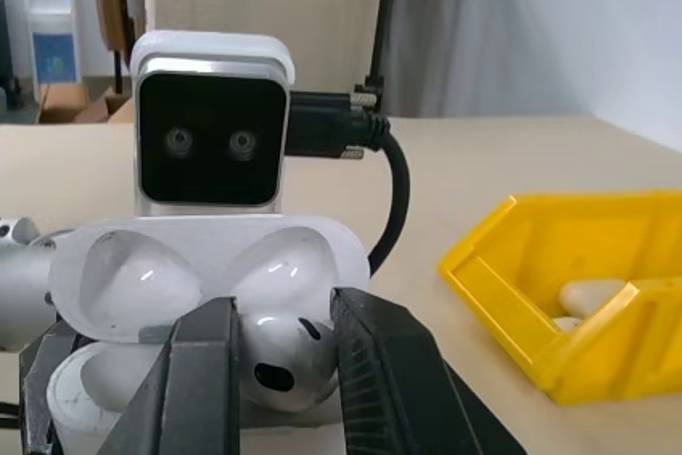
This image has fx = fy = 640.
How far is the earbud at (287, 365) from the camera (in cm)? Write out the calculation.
Actual size ≈ 1.5 cm
Edges: (287, 315), (287, 410)
Apparent size = 410 − 315 = 95 px
Depth = focal length × actual size ÷ apparent size = 640 × 1.5 ÷ 95 = 10.1 cm
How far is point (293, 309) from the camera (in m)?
0.103
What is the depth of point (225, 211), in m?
0.186
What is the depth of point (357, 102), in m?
0.189
